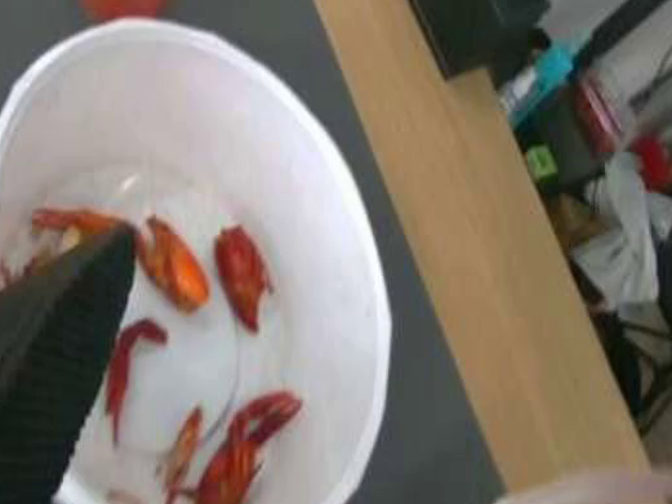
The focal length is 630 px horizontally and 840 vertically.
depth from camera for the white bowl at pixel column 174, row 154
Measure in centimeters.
42.1
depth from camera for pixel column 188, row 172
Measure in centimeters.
43.2
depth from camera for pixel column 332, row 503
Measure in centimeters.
33.3
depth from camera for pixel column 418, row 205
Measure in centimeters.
62.0
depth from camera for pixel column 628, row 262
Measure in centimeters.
203.9
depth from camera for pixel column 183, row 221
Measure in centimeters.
43.4
